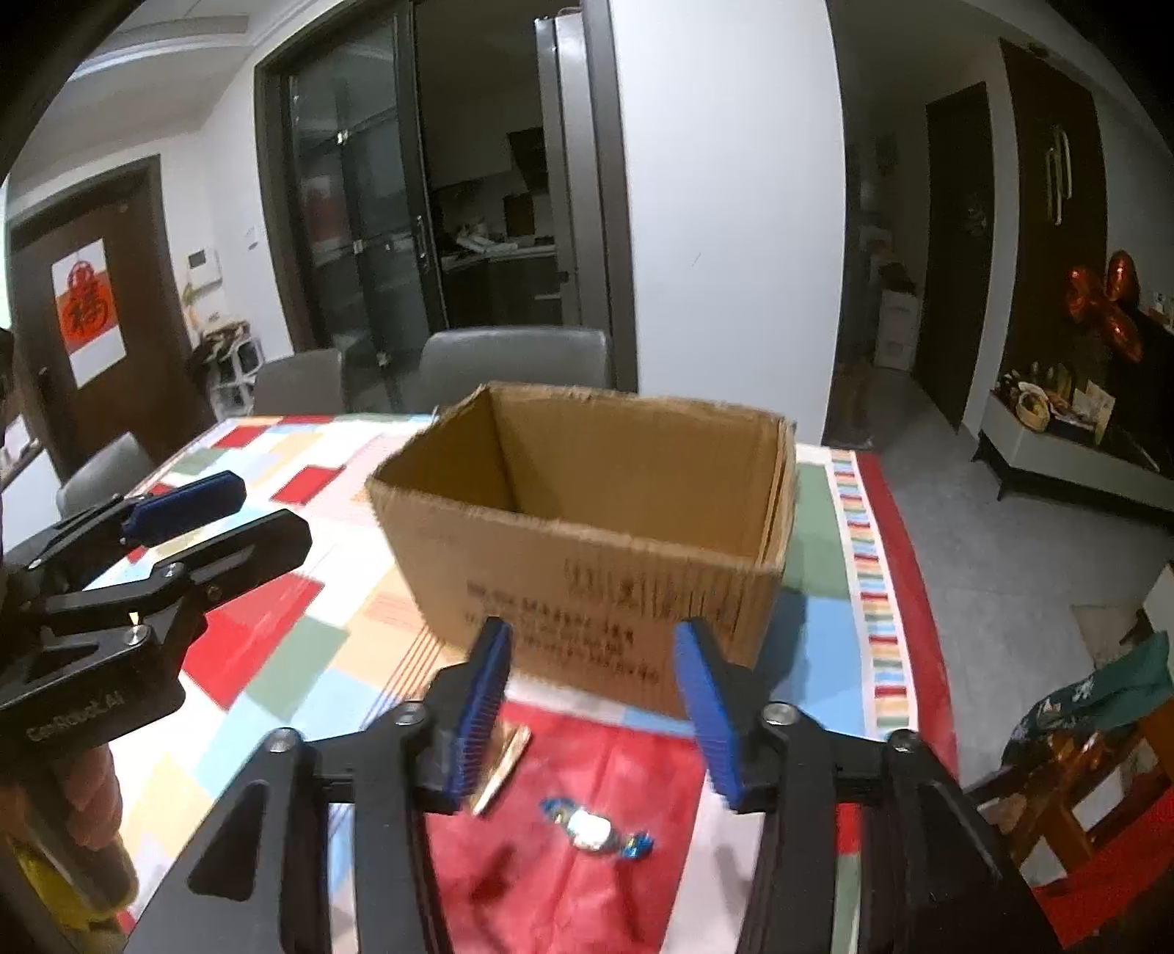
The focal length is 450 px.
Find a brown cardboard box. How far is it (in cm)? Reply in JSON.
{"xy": [548, 475], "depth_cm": 37.9}
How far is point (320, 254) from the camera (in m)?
1.478
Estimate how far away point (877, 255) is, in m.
2.604
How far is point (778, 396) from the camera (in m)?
1.272
